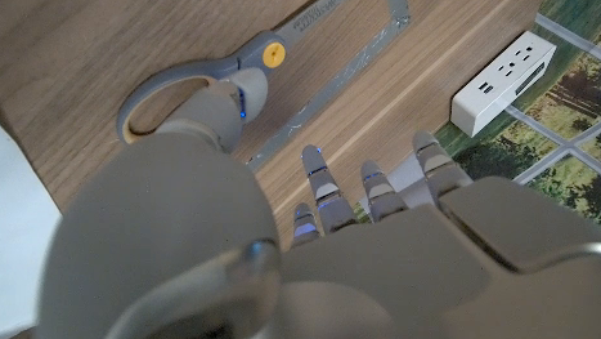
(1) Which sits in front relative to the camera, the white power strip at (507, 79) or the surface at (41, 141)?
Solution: The surface at (41, 141).
